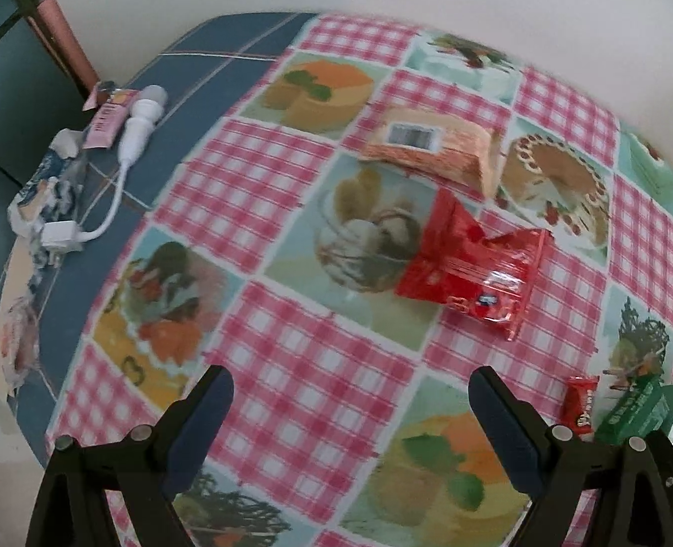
Point to a small red candy.
[583, 405]

At what distance from the camera does the orange packet at [429, 150] appear?
19.1 cm

Check whether pixel [490, 245] lies at a greater depth than pixel [184, 77].
no

How far is pixel [365, 417] from where the picture was taken?
16.6 cm

Estimate the distance that separates pixel [456, 214] and the red packet at [475, 273].
3.6 cm

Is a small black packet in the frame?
no

